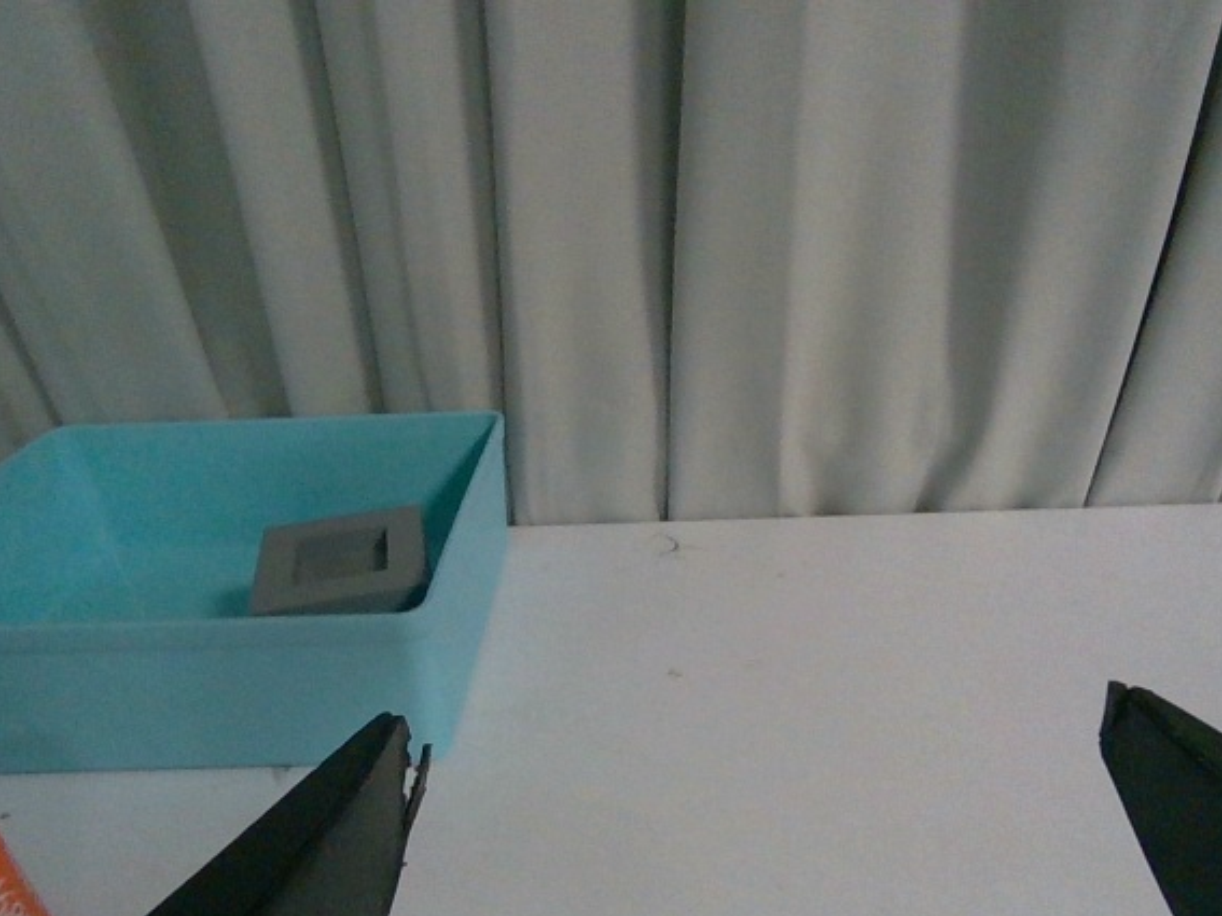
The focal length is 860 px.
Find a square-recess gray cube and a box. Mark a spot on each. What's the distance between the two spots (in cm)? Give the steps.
Square-recess gray cube: at (356, 561), depth: about 48.1 cm
Box: at (160, 544), depth: about 63.2 cm
Gap in the image plane: about 19.9 cm
Depth gap = 63.2 - 48.1 = 15.1 cm
Distance = sqrt(gap in the image plane^2 + depth gap^2) = sqrt(19.9^2 + 15.1^2) = 25.0 cm
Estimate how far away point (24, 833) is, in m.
0.420
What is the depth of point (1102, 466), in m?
0.650
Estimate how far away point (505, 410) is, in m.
0.605
